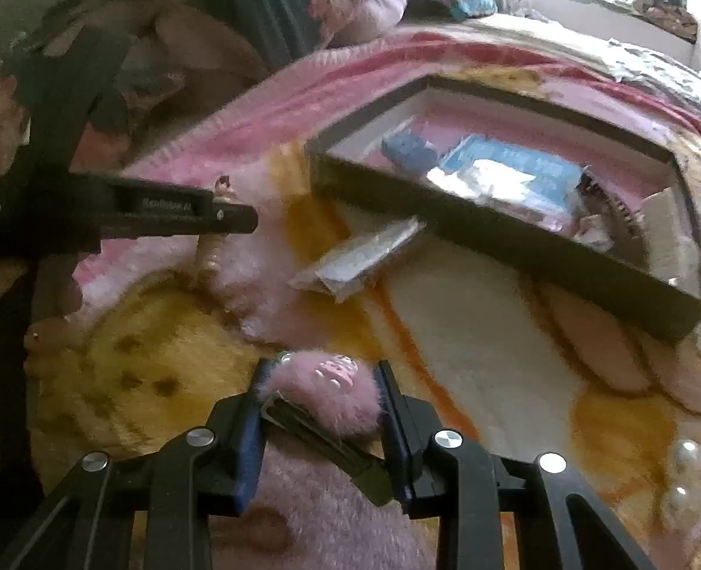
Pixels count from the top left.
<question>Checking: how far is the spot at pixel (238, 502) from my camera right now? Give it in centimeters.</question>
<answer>Depth: 6.1 cm.</answer>
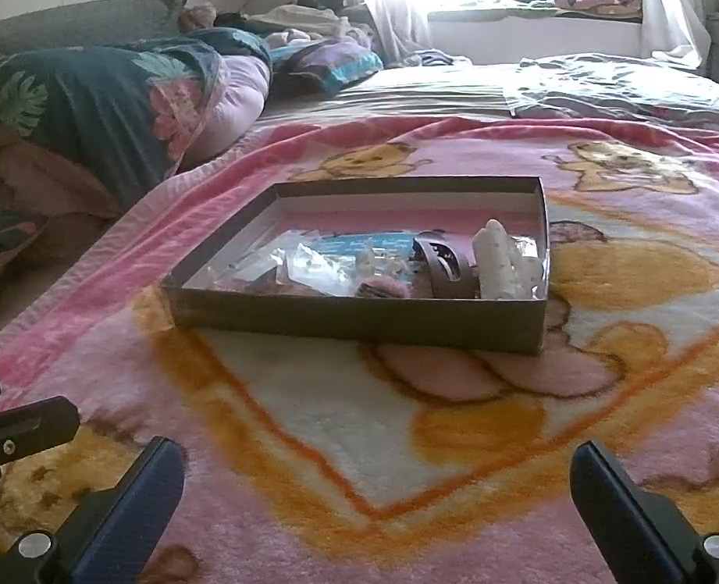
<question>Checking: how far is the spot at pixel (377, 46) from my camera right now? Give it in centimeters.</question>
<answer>Depth: 247.5 cm.</answer>
